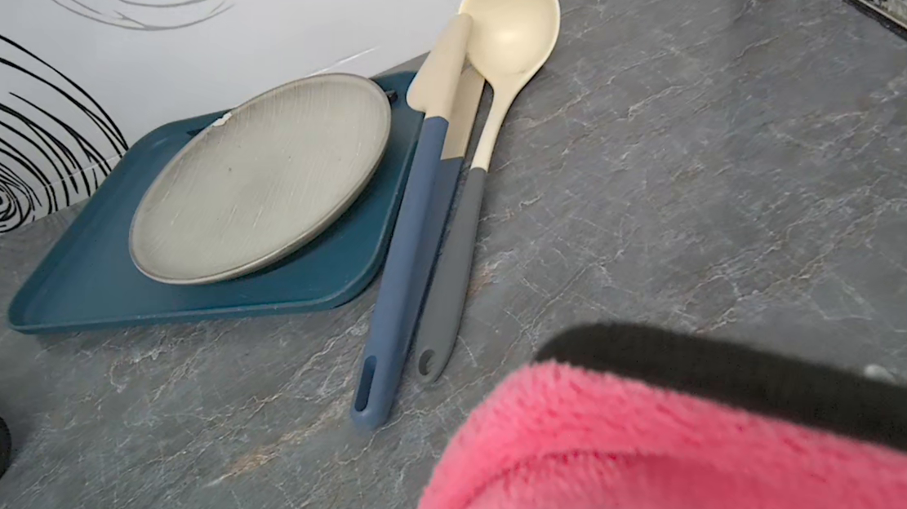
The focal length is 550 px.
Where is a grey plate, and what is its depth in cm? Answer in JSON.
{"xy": [277, 165], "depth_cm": 41.5}
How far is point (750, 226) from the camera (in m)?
0.27
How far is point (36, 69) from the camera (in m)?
0.47
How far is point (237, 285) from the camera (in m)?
0.35
